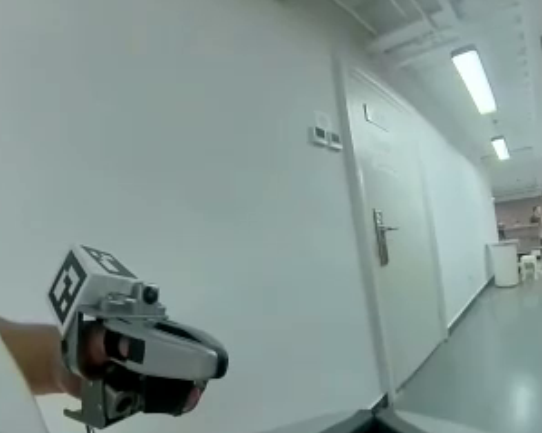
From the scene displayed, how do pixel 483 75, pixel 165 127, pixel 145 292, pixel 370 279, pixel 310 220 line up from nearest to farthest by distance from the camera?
pixel 145 292 → pixel 165 127 → pixel 310 220 → pixel 370 279 → pixel 483 75

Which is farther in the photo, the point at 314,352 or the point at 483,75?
the point at 483,75

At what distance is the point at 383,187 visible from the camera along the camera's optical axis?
1636 millimetres

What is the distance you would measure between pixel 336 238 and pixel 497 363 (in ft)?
4.73

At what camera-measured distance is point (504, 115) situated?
9.195 feet

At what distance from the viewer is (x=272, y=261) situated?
1.01 meters

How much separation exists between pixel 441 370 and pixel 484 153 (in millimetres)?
3888

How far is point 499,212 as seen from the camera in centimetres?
347.5

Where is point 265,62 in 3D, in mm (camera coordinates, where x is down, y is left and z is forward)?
(-667, 57, 1206)

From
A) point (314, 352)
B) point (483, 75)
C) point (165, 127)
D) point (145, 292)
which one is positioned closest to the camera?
point (145, 292)

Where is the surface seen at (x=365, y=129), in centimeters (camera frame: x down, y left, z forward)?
(-55.4, -54.3, 162.7)

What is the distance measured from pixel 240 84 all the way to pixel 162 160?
1.495 feet

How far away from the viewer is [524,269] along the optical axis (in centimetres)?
305.7

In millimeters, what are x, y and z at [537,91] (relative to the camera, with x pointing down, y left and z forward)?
(-1700, -2819, 2125)

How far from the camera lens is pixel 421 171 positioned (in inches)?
83.40

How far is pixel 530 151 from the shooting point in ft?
9.99

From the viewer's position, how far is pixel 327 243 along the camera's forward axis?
47.59 inches

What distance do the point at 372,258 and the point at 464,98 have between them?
274.5 centimetres

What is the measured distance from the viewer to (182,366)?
202 millimetres

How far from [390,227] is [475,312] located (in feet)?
6.52

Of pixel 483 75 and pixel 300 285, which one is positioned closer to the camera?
pixel 300 285

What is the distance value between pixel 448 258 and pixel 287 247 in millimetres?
2006

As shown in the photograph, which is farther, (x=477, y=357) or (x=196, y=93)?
(x=477, y=357)
